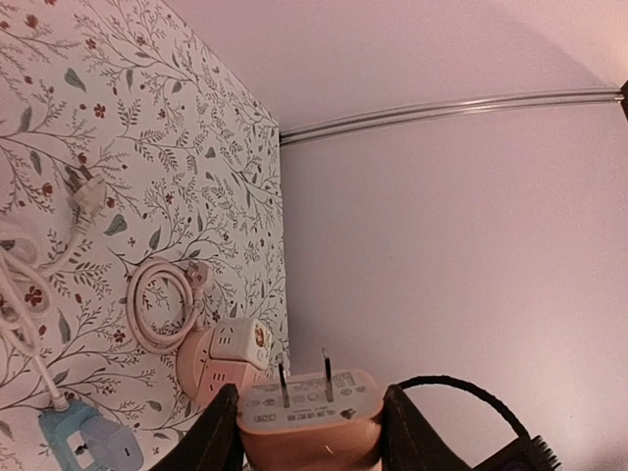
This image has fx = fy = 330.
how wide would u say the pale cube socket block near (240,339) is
72 millimeters.
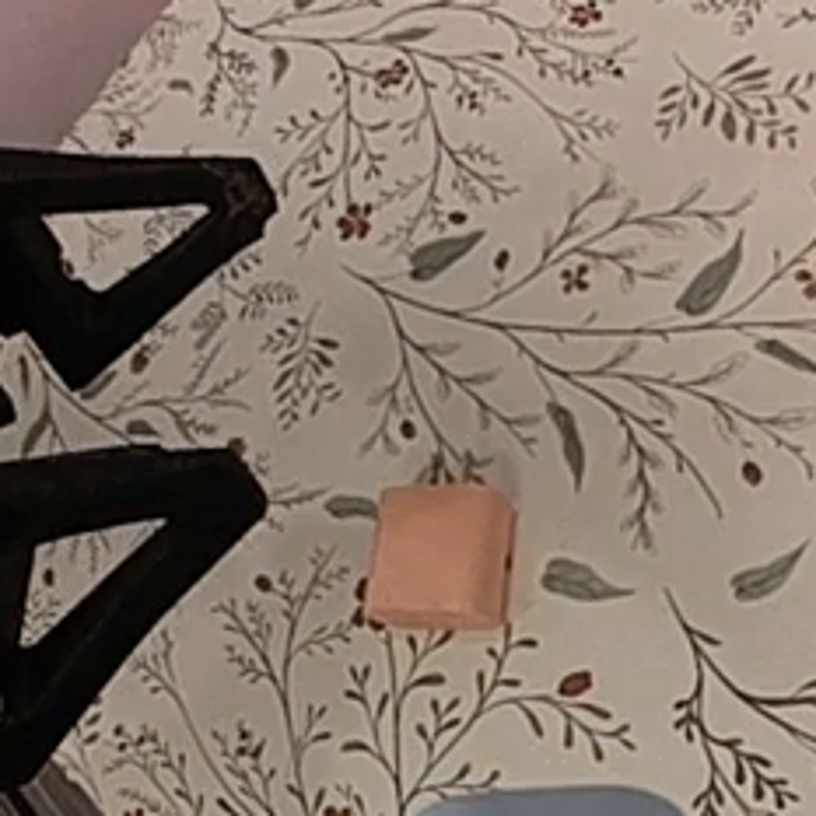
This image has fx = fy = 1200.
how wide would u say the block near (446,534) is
42 millimeters.
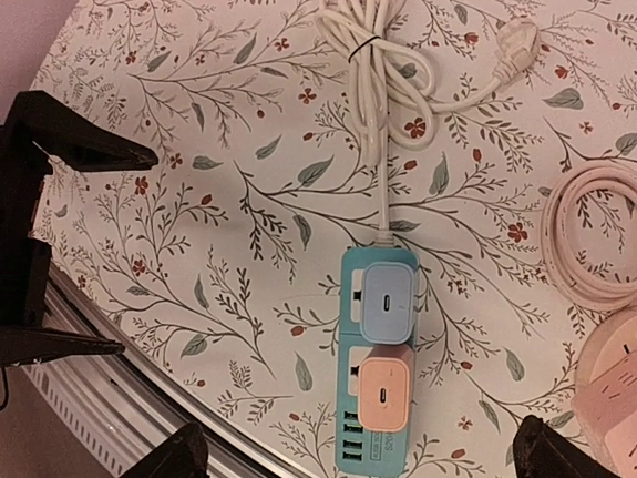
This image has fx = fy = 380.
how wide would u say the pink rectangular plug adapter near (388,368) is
28 millimeters.
